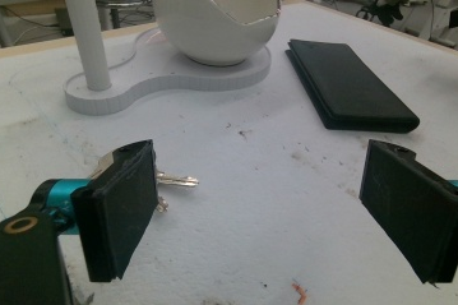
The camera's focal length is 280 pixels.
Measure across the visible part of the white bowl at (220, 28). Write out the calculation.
True size: about 11.0 cm
Edges: (165, 33), (272, 33)
Size in the image = 272 - 165 = 107 px
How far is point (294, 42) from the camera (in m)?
0.385
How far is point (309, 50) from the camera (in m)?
0.370
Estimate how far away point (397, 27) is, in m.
2.897
